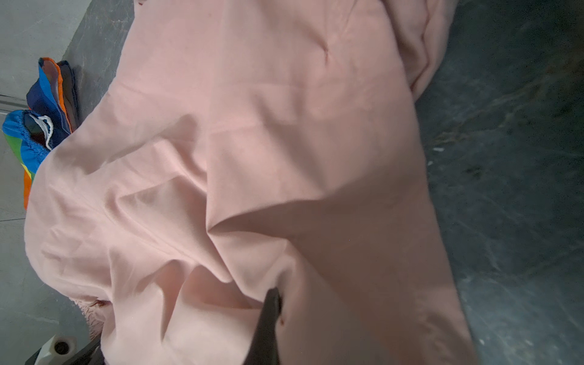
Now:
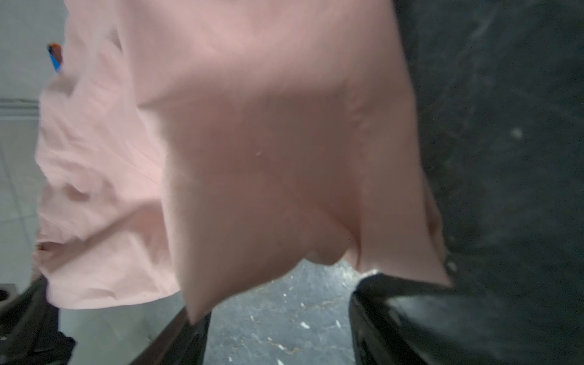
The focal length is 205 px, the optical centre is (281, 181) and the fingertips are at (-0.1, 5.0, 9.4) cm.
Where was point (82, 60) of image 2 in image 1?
[110, 139]
